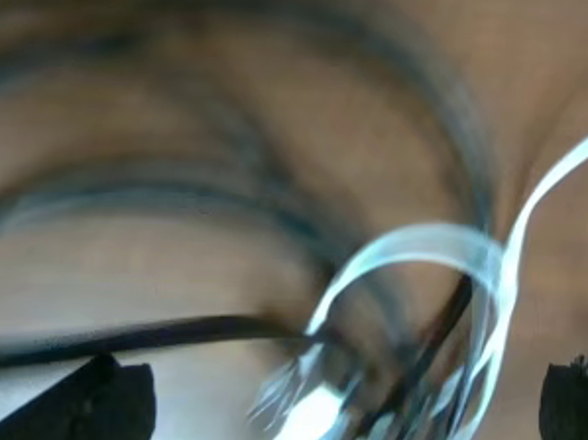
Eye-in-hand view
Input: What is the distance between the camera and the surface at (294,28)? A rough figure will do. Spell it out.
Output: Twenty centimetres
Input: Compare the depth of the surface at (551,293) and the surface at (358,36); which is closer to the camera?
Output: The surface at (358,36)
Input: I need to know which of the surface at (95,101) and the surface at (482,154) is farther from the camera.
Output: The surface at (482,154)
Input: Has the surface at (470,311) got more than 12 centimetres of space between it and the camera?
Output: Yes
Input: Where along the depth axis is the surface at (236,191), counting from the camera? A rough figure will do. Spell it out.
Output: Twenty centimetres
Input: Between the surface at (294,28) and the surface at (470,311), what's the distance? A rough figure will do. Spell it out.
Output: Twelve centimetres
